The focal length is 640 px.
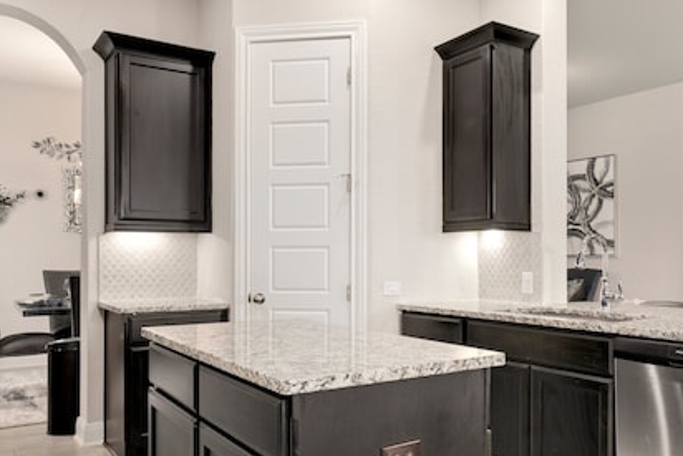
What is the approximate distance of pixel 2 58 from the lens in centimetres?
640

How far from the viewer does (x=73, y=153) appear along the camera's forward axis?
7.35m

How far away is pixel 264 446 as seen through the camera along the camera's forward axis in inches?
61.5

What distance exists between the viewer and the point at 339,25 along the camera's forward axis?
3.98 metres

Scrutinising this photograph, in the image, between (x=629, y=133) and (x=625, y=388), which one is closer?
(x=625, y=388)

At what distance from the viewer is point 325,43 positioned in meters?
4.00

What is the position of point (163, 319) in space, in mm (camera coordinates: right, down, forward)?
(-1028, 534, 3820)

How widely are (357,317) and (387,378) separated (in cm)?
229

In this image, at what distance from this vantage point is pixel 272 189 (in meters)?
4.02

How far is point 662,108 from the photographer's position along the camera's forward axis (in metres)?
6.73

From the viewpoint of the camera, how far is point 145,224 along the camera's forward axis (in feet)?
13.8

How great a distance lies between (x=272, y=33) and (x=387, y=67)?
741 millimetres

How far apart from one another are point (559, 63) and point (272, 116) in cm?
179

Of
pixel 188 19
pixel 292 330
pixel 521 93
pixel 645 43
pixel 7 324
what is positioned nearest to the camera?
pixel 292 330

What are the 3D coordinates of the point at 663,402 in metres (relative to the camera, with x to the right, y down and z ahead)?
(1.24, 0.67, 2.34)

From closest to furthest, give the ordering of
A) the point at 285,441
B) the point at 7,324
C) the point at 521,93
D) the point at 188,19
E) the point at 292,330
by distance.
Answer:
the point at 285,441
the point at 292,330
the point at 521,93
the point at 188,19
the point at 7,324

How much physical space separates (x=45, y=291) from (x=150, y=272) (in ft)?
9.46

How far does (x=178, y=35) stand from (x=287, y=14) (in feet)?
3.20

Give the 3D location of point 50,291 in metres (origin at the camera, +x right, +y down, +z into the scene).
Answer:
(-2.62, 0.58, 6.06)

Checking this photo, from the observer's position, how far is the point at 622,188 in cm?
701

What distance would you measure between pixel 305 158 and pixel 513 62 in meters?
1.37

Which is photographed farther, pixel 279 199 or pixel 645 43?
pixel 645 43

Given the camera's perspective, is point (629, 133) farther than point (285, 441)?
Yes
